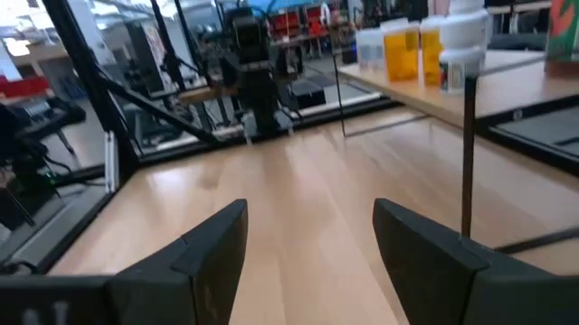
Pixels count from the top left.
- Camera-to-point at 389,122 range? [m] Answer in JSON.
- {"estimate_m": 0.69}
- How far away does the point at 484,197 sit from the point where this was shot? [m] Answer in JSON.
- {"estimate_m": 0.36}
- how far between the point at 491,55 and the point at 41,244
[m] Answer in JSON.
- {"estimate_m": 0.76}
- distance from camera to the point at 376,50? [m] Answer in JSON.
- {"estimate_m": 0.48}
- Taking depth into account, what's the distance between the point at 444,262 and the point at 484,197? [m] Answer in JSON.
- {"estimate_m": 0.36}
